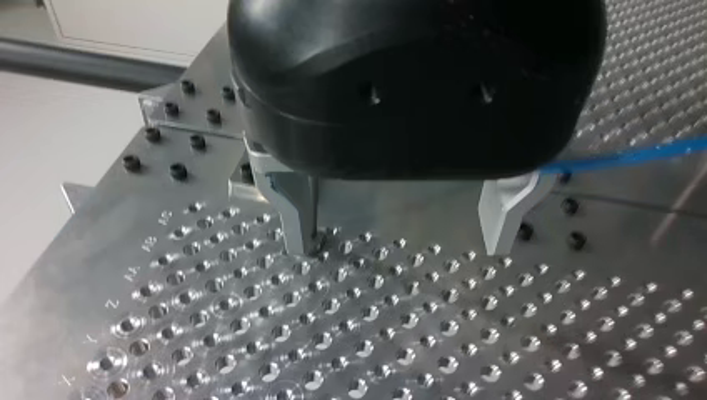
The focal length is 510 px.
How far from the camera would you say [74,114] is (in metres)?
0.395

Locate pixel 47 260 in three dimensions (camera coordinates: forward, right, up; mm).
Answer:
(257, -158, -23)

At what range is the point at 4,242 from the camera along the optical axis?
281 millimetres

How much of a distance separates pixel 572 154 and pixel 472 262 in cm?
13.7

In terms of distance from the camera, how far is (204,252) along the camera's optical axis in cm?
27.0

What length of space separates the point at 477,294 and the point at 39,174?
0.930 feet

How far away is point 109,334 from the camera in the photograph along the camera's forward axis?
232 mm

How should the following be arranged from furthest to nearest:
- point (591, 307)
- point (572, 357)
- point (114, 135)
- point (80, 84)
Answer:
point (80, 84) → point (114, 135) → point (591, 307) → point (572, 357)

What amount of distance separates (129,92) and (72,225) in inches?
8.18

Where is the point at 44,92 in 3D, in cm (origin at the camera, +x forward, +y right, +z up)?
(41.4, -25.7, 10.1)

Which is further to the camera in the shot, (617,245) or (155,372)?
(617,245)

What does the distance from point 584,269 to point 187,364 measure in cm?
21.4

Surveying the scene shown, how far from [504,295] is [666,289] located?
9.3 cm

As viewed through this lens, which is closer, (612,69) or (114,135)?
(114,135)

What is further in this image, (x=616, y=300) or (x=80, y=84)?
(x=80, y=84)

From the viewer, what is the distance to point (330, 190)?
1.026ft

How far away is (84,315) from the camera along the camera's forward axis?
237mm

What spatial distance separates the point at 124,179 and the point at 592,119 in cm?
33.8

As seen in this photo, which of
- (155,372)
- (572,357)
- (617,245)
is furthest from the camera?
(617,245)

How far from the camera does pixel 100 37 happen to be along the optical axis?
0.481 m

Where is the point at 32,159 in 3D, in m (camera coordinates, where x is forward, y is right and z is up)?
(0.340, -0.219, 0.038)

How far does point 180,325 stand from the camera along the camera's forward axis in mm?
239

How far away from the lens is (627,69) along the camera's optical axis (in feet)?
1.495
